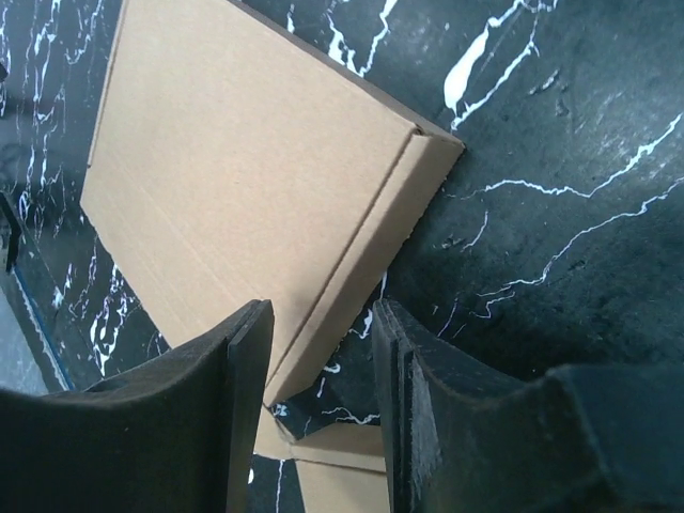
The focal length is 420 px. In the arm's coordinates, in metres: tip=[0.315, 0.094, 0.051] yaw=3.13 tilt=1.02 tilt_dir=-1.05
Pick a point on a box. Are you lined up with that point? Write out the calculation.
Box: pixel (254, 173)
Where the gripper would land, going straight down: (333, 305)
Offset right in the image ~ -0.036 m
Offset up in the image ~ 0.051 m
Image right, in the arm's axes = (cos(yaw), sin(yaw)) = (cos(3.13), sin(3.13)) = (-1.000, 0.012)
Image up, in the arm's axes = (-sin(yaw), cos(yaw)) = (-0.012, -1.000)
Move = offset right * image right + offset up * image up = -0.036 * (-1.000, 0.012) + 0.051 * (-0.012, -1.000) = (0.035, -0.051) m
New position = tip + move = (0.315, 0.094) + (0.035, -0.051) = (0.350, 0.043) m
Length of the move = sqrt(0.035**2 + (-0.051)**2) = 0.062 m
Lined up (within 0.02 m)? 0.062 >= 0.02, so no
